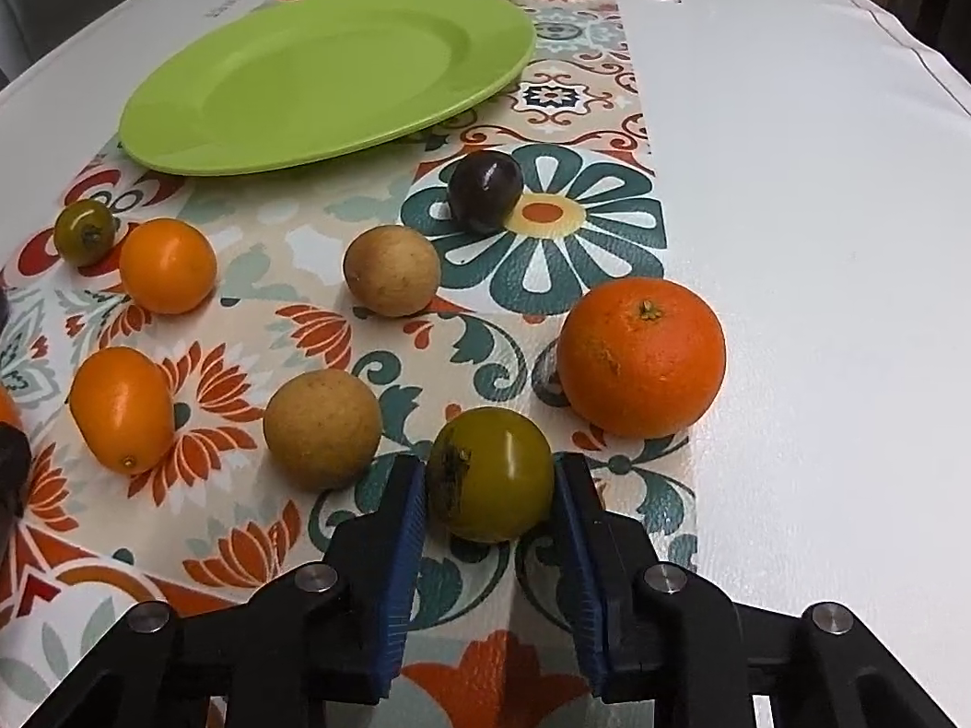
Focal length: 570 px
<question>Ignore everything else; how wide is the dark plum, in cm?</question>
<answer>2.5</answer>
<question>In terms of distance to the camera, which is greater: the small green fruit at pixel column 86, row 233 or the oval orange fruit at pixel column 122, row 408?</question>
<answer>small green fruit</answer>
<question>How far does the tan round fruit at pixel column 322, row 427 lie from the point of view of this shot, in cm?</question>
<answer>12.1</answer>
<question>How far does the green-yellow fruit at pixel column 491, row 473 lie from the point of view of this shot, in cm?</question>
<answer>11.0</answer>
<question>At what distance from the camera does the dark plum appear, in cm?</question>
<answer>18.0</answer>
